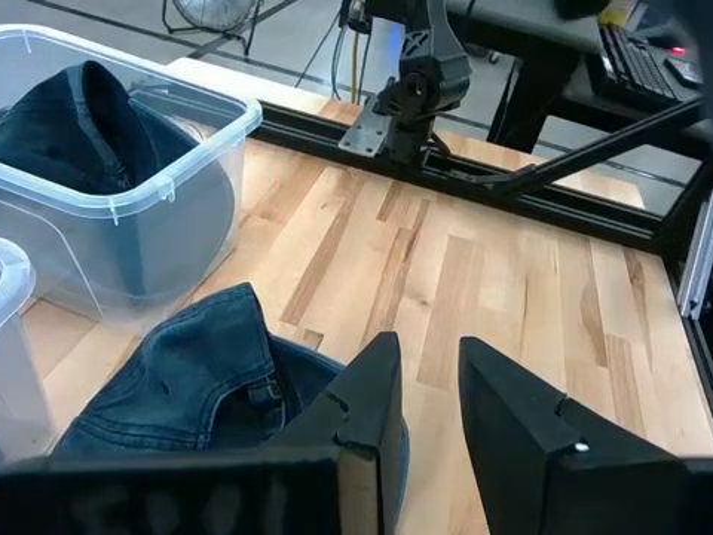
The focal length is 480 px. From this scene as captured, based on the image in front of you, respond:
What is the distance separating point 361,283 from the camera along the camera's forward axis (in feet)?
1.584

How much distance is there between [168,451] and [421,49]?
459 millimetres

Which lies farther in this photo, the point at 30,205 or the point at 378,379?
the point at 30,205

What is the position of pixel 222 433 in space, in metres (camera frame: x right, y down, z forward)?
(-0.087, 0.108, 0.318)

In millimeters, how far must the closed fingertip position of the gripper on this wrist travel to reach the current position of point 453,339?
348

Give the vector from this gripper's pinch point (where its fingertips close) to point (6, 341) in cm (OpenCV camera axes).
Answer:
(-19.3, 1.7, 14.3)

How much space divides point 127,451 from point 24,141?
0.310 m

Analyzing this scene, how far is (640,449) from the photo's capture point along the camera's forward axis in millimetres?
58

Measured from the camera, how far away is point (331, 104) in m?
0.754

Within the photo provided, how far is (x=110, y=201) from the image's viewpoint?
0.294 m

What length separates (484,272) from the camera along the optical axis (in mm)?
519

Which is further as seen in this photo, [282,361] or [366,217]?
[366,217]

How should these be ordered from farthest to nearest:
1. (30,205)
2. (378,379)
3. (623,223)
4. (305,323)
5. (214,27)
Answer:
1. (214,27)
2. (623,223)
3. (305,323)
4. (30,205)
5. (378,379)

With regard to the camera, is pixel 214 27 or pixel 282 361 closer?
pixel 282 361

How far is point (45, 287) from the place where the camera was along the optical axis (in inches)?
15.73

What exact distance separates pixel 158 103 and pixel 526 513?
0.457 meters

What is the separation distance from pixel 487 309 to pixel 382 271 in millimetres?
115

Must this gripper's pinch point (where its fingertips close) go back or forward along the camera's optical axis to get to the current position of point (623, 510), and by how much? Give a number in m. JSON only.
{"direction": "back", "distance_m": 0.064}

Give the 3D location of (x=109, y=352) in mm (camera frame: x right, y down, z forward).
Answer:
(-193, 67, 389)

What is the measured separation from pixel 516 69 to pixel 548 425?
3.091 ft

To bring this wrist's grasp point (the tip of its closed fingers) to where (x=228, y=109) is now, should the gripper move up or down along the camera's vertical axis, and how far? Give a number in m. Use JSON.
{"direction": "up", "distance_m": 0.153}

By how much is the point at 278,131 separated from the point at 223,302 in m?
0.369

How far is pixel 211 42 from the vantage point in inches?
120.66

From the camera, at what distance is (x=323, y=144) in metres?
0.637

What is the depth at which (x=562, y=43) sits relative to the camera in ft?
2.589

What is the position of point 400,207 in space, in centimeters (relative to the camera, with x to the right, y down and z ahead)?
(5.5, -7.3, 58.7)

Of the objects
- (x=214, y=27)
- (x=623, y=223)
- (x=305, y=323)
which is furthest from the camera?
(x=214, y=27)
